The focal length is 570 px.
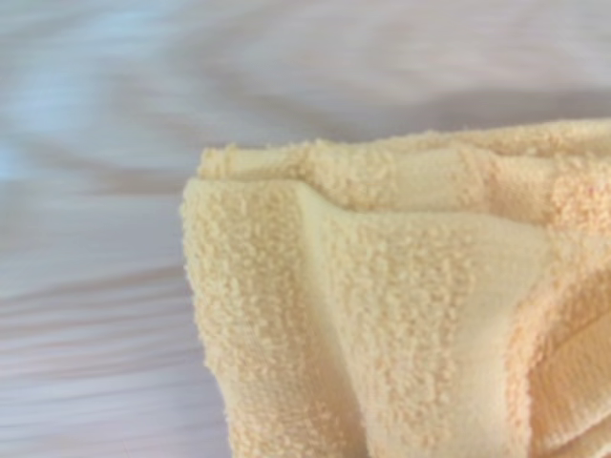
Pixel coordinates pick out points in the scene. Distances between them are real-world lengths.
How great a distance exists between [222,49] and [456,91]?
64 mm

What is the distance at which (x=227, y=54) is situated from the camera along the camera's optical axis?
15.2 cm

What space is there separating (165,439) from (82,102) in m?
0.092

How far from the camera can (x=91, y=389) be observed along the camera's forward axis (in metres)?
0.153

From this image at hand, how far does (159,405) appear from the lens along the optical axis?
0.154m

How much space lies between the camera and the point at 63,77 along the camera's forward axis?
15.0 centimetres

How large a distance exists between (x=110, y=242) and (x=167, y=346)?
32 mm

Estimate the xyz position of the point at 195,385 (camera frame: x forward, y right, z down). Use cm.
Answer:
(15.5, -3.2, 4.1)

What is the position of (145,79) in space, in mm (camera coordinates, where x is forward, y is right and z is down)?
(151, -44, -40)

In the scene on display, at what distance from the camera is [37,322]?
0.497ft

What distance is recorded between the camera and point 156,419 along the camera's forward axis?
0.154 m

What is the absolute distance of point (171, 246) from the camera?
15.2cm

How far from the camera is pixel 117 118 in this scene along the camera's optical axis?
0.151 metres

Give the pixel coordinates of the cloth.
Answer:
(401, 304)

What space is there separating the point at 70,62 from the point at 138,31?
0.020 m
